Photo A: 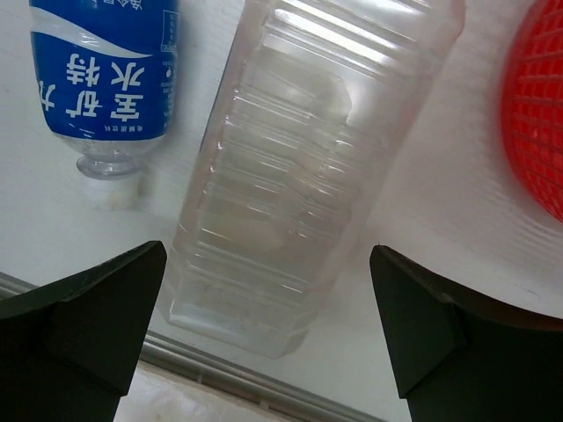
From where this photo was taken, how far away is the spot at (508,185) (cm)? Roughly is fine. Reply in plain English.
The spot at (508,185) sits 21 cm from the camera.
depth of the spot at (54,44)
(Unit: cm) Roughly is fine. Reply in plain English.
In this image, the depth of the spot at (54,44) is roughly 14 cm.
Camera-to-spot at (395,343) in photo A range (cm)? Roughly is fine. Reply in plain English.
The camera sees the spot at (395,343) in photo A at a depth of 12 cm.
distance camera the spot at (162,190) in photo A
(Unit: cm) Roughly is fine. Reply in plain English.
The image puts the spot at (162,190) in photo A at a depth of 22 cm.
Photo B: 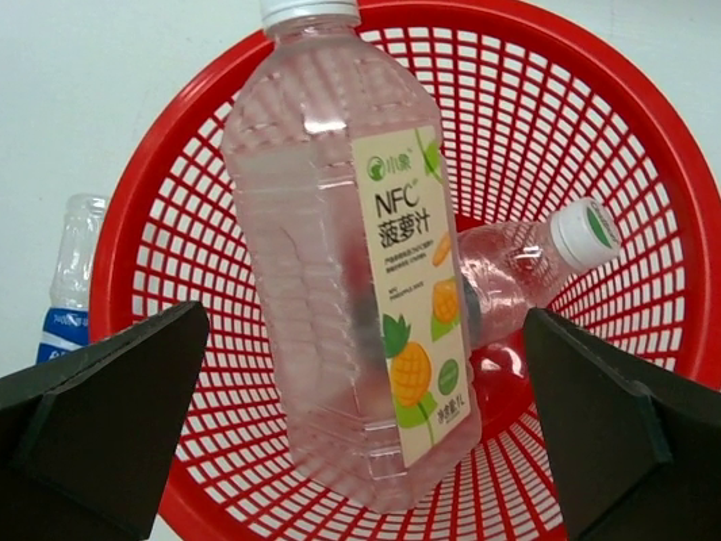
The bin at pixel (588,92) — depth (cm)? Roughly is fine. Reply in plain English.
The bin at pixel (588,92) appears at a camera distance of 24 cm.
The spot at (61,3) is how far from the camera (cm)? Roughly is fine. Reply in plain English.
The spot at (61,3) appears at a camera distance of 60 cm.
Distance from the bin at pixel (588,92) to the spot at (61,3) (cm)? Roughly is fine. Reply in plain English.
Between the spot at (61,3) and the bin at pixel (588,92), the distance is 61 cm.
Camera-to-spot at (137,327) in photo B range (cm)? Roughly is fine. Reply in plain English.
Relative to the camera, the spot at (137,327) in photo B sits at a depth of 13 cm.
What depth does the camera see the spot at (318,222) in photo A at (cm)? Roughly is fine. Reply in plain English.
Relative to the camera, the spot at (318,222) in photo A sits at a depth of 23 cm.
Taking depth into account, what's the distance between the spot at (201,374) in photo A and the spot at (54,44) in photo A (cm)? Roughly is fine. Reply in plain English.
The Euclidean distance from the spot at (201,374) in photo A to the spot at (54,44) in photo A measures 25 cm.
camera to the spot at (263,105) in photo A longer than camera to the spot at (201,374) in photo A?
no
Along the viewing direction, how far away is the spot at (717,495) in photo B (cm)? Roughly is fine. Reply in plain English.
The spot at (717,495) in photo B lies at roughly 6 cm from the camera.
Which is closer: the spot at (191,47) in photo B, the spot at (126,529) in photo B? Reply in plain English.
For the spot at (191,47) in photo B versus the spot at (126,529) in photo B, closer to the camera is the spot at (126,529) in photo B.
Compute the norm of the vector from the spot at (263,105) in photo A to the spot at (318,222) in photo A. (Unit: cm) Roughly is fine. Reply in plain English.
Straight-line distance, the spot at (263,105) in photo A to the spot at (318,222) in photo A: 8 cm.
